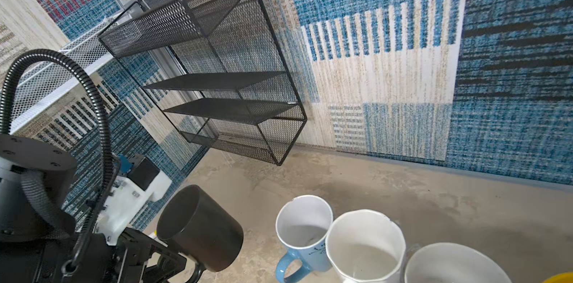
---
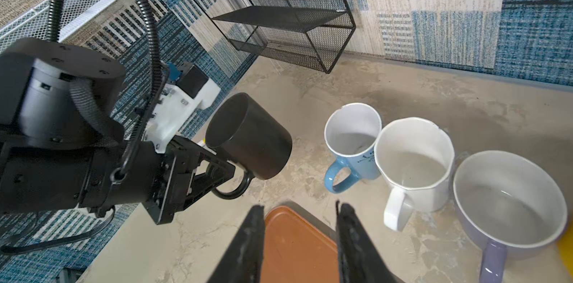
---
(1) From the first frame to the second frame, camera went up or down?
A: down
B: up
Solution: A
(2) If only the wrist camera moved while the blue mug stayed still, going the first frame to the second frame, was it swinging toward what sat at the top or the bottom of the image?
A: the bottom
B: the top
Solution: A
